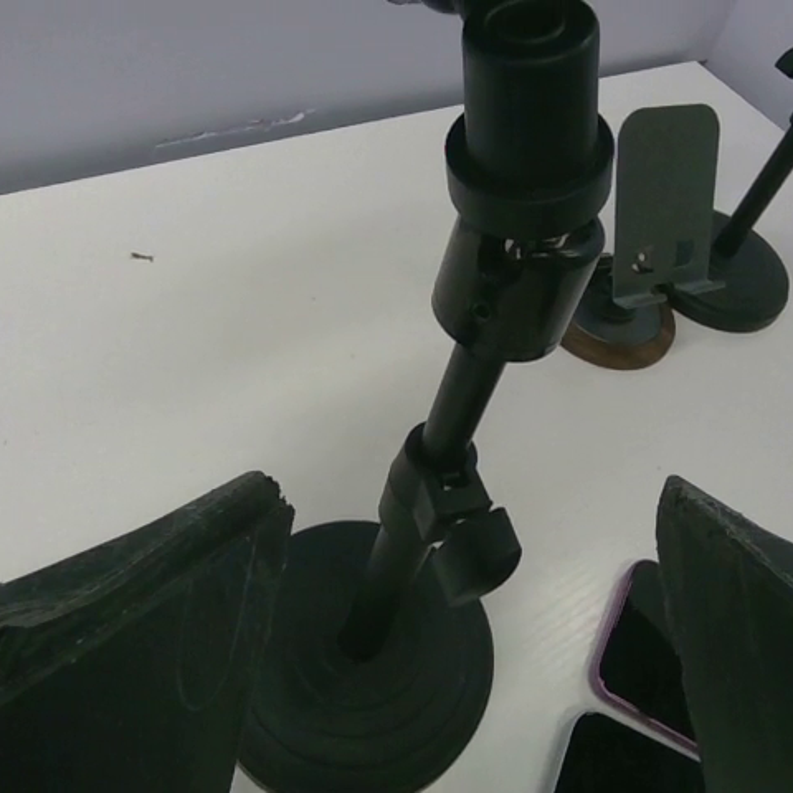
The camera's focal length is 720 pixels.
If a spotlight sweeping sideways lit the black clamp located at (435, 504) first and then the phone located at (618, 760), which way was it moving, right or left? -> right
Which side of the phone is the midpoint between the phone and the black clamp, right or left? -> left
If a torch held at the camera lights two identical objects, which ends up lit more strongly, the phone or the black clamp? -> the black clamp
